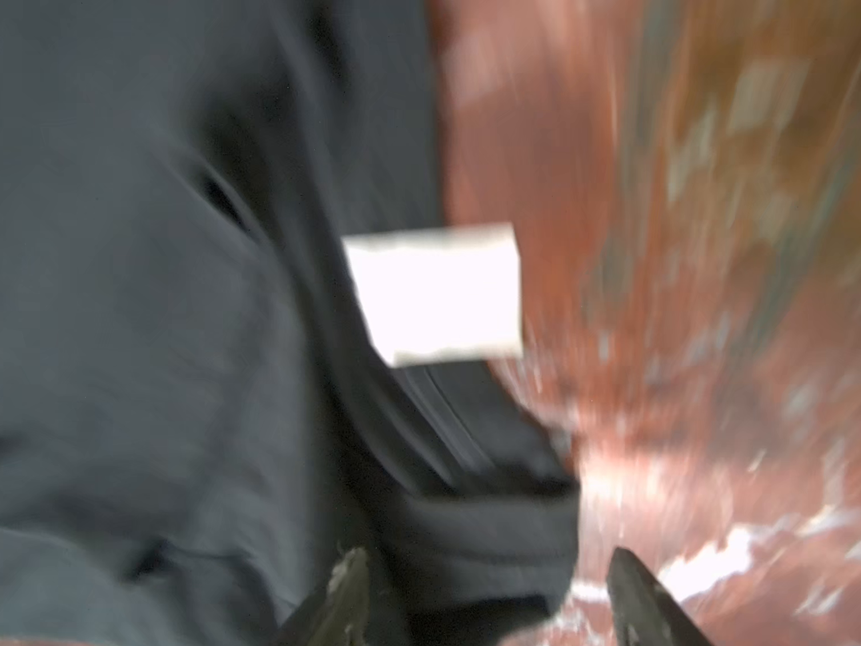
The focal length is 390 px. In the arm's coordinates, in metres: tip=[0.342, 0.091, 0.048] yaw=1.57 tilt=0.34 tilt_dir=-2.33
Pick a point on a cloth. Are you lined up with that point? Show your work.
Cloth: pixel (190, 439)
Spot straight below the gripper: (508, 476)
Offset right in the image ≈ -0.113 m
Offset up in the image ≈ 0.008 m
Image right, in the arm's axes = (cos(yaw), sin(yaw)) = (cos(1.57), sin(1.57)) = (0.001, 1.000)
Image up, in the arm's axes = (-sin(yaw), cos(yaw)) = (-1.000, 0.001)
Move = offset right × image right + offset up × image up = -0.113 × (0.001, 1.000) + 0.008 × (-1.000, 0.001) = (-0.008, -0.113) m
Target = tip + move = (0.342, 0.091) + (-0.008, -0.113) = (0.334, -0.022) m
Distance to move = √((-0.008)² + (-0.113)²) = 0.113 m
Lined up (within 0.02 m)? 0.113 ≥ 0.02, so no
